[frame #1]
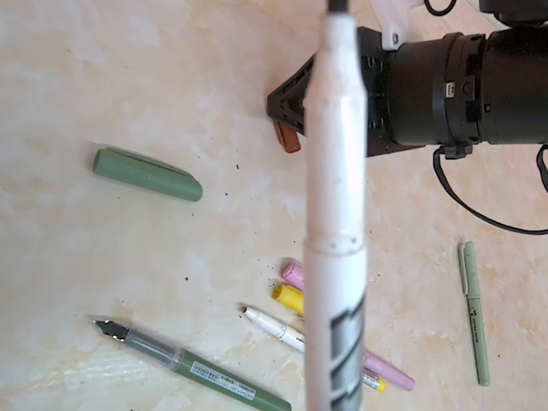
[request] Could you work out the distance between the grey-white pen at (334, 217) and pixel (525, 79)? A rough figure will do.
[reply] 18 centimeters.
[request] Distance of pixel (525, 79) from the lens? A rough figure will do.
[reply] 19 centimeters.
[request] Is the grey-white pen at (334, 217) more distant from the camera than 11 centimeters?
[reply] No.
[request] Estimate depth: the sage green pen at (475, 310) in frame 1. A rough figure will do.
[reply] 42 centimeters.
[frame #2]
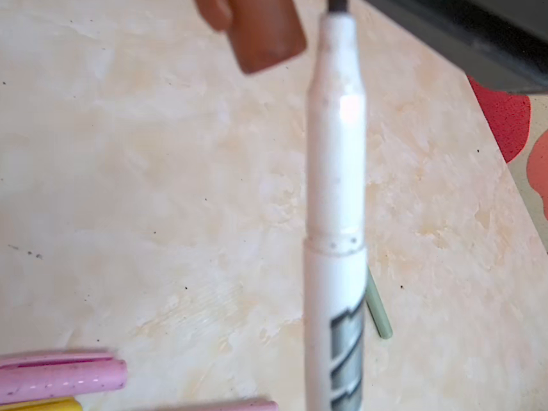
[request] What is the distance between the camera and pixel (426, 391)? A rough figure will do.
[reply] 34 centimeters.
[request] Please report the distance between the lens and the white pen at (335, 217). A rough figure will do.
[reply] 6 centimeters.
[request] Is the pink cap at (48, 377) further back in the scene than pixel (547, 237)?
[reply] No.
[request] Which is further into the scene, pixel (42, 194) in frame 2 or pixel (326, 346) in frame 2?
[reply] Pixel (42, 194) in frame 2.
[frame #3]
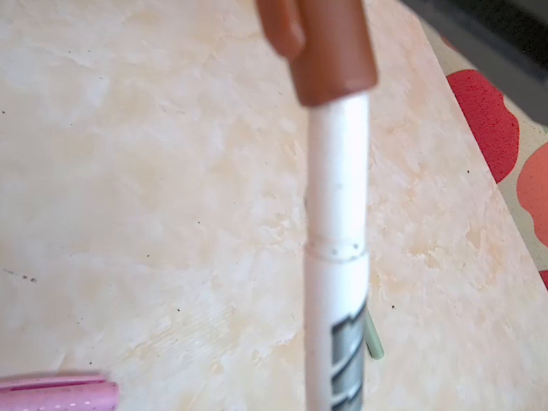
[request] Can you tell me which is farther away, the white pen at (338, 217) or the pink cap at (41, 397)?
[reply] The pink cap.
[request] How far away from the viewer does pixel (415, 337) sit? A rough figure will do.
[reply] 38 centimeters.
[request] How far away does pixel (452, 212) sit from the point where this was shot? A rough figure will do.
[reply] 50 centimeters.
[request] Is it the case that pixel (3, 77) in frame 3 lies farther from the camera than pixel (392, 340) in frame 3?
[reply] No.
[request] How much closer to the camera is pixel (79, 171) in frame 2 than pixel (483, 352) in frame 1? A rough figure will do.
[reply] 15 centimeters.
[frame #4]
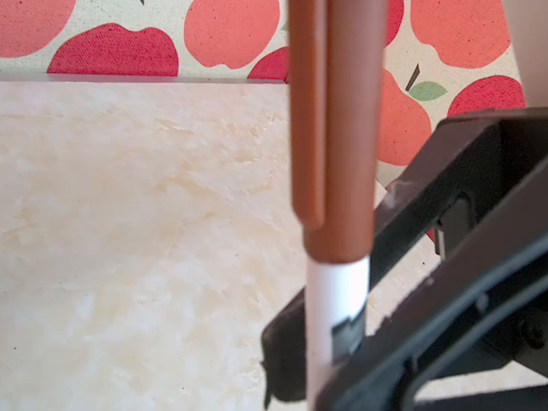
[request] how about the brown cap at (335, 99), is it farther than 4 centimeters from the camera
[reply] Yes.
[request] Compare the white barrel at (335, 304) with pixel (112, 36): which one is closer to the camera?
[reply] The white barrel at (335, 304).
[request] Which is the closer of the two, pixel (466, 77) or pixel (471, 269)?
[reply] Pixel (471, 269).
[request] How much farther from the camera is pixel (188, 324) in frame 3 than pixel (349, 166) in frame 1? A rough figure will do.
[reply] 21 centimeters.
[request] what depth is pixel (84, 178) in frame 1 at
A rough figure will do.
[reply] 24 centimeters.
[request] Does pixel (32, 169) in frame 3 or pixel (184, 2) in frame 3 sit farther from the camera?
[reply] Pixel (184, 2) in frame 3.
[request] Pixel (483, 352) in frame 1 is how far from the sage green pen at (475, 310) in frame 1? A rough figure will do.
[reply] 4 centimeters.
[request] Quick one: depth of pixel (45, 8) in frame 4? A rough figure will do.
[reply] 52 centimeters.
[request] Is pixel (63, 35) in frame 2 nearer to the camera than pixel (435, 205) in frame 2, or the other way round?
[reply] Pixel (63, 35) in frame 2.
